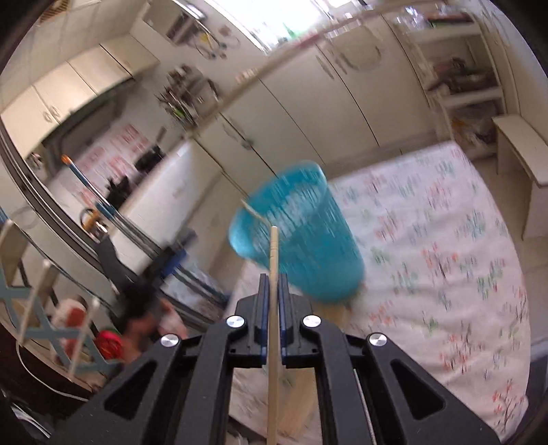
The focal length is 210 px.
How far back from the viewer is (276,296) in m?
0.12

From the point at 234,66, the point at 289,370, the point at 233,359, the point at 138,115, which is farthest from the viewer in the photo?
the point at 138,115

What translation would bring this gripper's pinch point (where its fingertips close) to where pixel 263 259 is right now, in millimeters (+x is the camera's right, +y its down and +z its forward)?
(-12, -6, 87)

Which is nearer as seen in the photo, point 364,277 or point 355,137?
point 364,277

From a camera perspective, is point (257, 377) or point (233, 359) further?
point (257, 377)

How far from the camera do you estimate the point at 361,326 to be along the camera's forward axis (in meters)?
0.23

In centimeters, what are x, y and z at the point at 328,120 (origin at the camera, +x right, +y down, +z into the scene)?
(29.4, -58.7, 99.5)

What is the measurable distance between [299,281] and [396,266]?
136mm

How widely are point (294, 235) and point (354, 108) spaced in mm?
1011

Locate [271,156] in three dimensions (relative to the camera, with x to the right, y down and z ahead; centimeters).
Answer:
(-1.7, -48.1, 132.2)

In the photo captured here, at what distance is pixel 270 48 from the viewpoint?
1.14 metres

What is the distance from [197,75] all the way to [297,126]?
1121 mm

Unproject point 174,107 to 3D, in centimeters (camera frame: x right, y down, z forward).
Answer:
(-93.2, -114.7, 157.7)

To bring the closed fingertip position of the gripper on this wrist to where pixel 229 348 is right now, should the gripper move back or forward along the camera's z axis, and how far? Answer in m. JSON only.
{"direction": "back", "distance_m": 0.061}

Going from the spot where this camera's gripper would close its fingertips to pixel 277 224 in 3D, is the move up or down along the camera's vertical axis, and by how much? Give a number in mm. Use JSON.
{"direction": "up", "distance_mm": 44}

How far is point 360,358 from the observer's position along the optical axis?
6.6cm

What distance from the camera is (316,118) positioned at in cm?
101.3

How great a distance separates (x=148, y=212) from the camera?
1.06 meters

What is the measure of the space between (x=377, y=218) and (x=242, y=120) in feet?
3.67

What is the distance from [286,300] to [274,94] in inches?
45.28

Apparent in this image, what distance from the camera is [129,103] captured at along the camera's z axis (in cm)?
143.5

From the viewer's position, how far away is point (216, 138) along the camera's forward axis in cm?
131.3

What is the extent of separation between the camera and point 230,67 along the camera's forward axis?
130.3 centimetres

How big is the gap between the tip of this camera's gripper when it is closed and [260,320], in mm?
46

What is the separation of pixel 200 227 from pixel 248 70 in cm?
127.2

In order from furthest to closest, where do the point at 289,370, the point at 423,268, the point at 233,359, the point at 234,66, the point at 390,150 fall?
1. the point at 234,66
2. the point at 390,150
3. the point at 289,370
4. the point at 423,268
5. the point at 233,359

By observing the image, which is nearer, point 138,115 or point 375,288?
point 375,288
